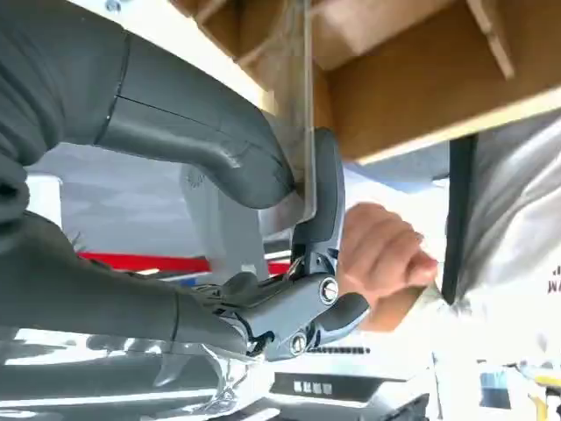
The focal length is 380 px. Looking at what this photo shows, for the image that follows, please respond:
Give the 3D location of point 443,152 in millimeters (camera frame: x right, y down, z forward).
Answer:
(1279, -456, 2931)

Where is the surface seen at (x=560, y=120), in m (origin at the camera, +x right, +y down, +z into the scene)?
(0.481, -0.154, 0.635)

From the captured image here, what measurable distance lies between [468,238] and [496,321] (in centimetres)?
15.3

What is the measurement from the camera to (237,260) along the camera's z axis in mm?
1293

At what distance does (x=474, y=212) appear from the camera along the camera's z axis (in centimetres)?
70.0

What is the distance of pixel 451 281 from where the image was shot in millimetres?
676

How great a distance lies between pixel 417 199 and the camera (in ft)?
14.378

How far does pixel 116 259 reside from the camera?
1.029m

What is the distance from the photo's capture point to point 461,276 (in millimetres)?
684

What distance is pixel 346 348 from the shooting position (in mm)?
5493

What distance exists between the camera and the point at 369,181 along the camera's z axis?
358.5cm

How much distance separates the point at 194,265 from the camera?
4.080 feet

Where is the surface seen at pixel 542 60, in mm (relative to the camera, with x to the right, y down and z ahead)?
(122, -70, 172)

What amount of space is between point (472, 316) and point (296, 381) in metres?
5.714
